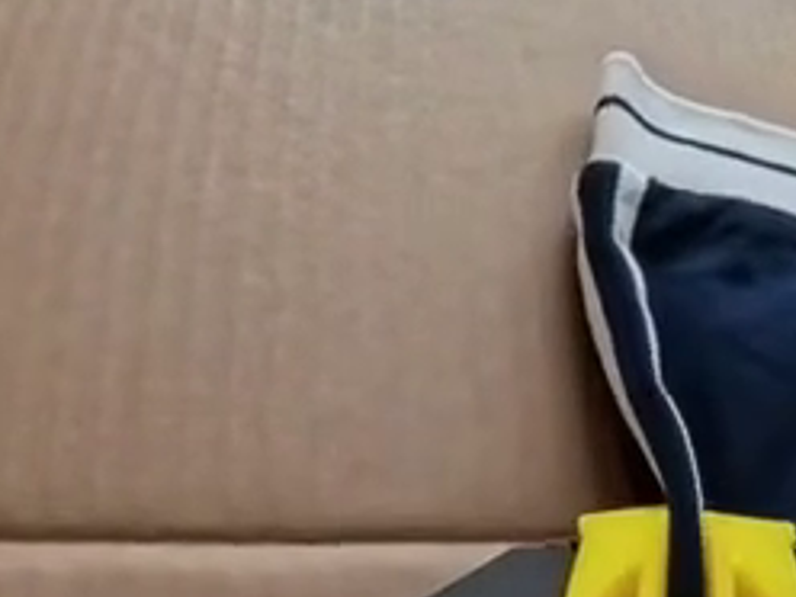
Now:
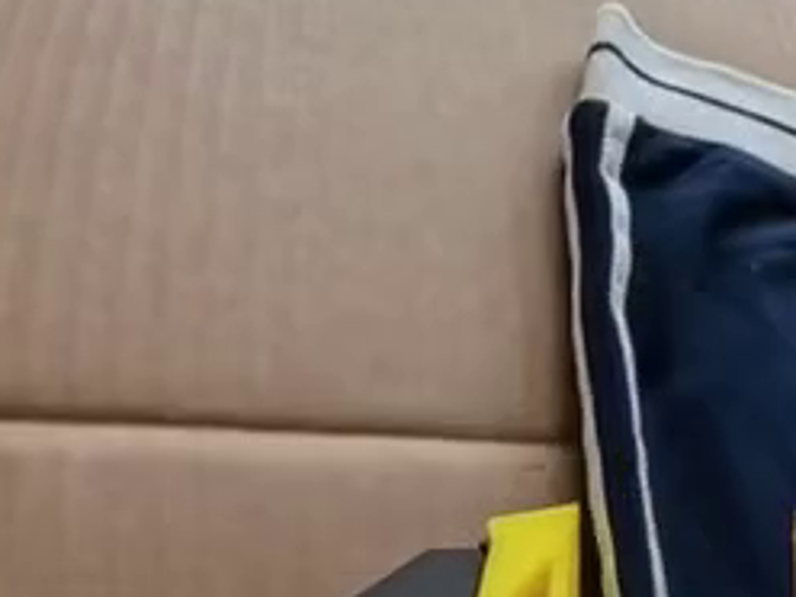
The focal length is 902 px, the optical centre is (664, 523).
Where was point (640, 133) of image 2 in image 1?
[652, 194]
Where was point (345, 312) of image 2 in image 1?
[327, 411]
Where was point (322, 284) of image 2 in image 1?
[304, 381]
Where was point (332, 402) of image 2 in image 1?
[312, 509]
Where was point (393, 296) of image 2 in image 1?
[379, 390]
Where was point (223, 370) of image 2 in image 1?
[199, 481]
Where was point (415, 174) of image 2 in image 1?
[405, 254]
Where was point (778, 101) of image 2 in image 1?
out of view
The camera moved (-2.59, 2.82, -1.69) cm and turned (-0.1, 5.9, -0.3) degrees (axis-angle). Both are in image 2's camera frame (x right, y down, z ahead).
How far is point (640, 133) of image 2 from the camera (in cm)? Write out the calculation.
Same point in image 1: (652, 194)
Lens distortion: too large to triangulate
Estimated depth ≈ 30.1 cm
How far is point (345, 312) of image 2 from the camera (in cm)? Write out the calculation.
Same point in image 1: (327, 411)
Lens distortion: too large to triangulate
Estimated depth ≈ 24.5 cm
